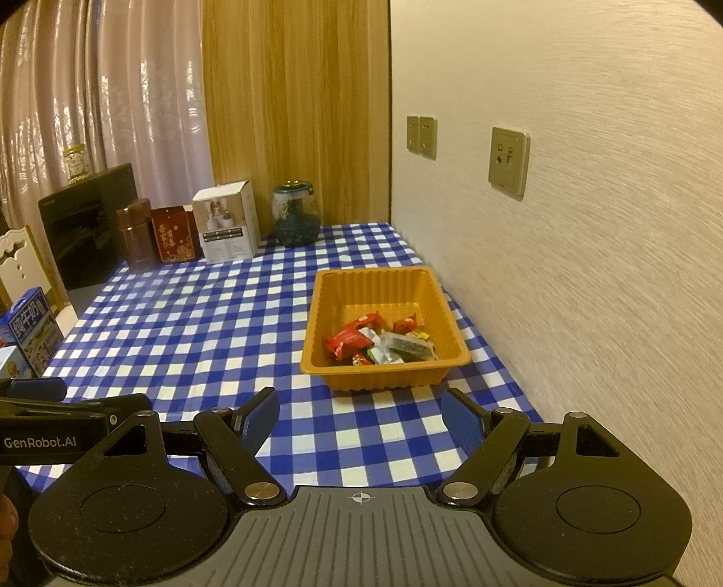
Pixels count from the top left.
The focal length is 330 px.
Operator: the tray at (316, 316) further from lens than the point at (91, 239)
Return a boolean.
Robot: false
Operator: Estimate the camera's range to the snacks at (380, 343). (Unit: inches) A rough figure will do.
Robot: 20
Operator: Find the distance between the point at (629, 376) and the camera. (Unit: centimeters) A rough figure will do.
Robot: 25
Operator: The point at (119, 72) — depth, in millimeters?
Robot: 1099
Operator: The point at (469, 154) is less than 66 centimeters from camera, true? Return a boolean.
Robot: true
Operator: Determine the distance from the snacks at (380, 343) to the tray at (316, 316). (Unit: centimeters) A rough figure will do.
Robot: 10
